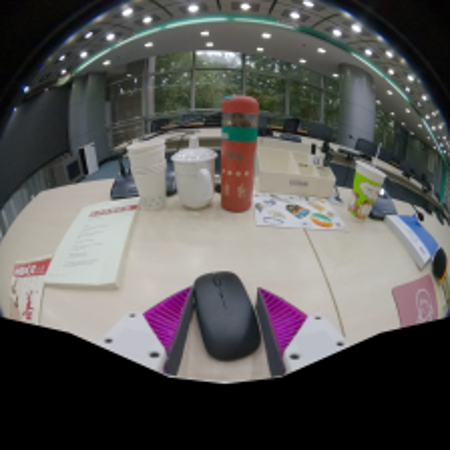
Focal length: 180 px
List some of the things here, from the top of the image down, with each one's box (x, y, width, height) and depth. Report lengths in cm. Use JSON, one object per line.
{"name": "red bottle", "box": [221, 94, 38, 119], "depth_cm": 24.7}
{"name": "black office chair", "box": [205, 113, 16, 14], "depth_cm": 223.3}
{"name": "black office chair", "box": [283, 119, 18, 16], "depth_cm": 231.6}
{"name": "black office chair", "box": [151, 119, 18, 14], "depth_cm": 375.4}
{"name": "black office chair", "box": [307, 123, 26, 18], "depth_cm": 249.6}
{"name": "white lidded mug", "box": [171, 137, 46, 72], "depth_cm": 28.9}
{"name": "white paper cup", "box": [127, 141, 38, 28], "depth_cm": 27.6}
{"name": "beige storage box", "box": [257, 147, 78, 50], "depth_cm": 44.0}
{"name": "green paper cup", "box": [348, 161, 38, 60], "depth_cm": 27.6}
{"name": "white paper cup", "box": [135, 171, 32, 40], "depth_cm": 32.2}
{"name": "colorful sticker sheet", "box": [253, 193, 93, 38], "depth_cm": 36.4}
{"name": "white paper document", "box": [46, 199, 93, 88], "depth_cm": 22.7}

